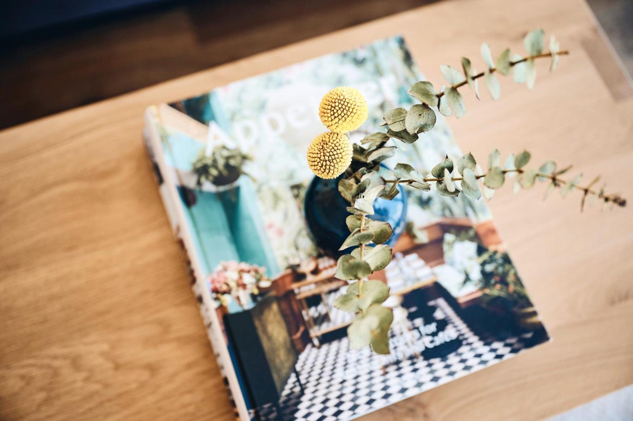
* **the blue vase on magazine @ (x=336, y=212) rearward offset from the green-gray leaf @ (x=371, y=227) (mm):** 83
* **the spot at (x=300, y=78) camera distance (mm):** 544
* **point-to-point distance the round yellow flower head @ (x=343, y=109)–the green-gray leaf @ (x=371, y=227) (mm):** 81
* **est. distance the blue vase on magazine @ (x=336, y=212) to the flower stem @ (x=542, y=175) (mm):** 160
* **farther target (the flower stem @ (x=542, y=175), the spot at (x=232, y=170)):** spot at (x=232, y=170)
* **closest between the round yellow flower head @ (x=343, y=109) and the spot at (x=309, y=270):** round yellow flower head @ (x=343, y=109)
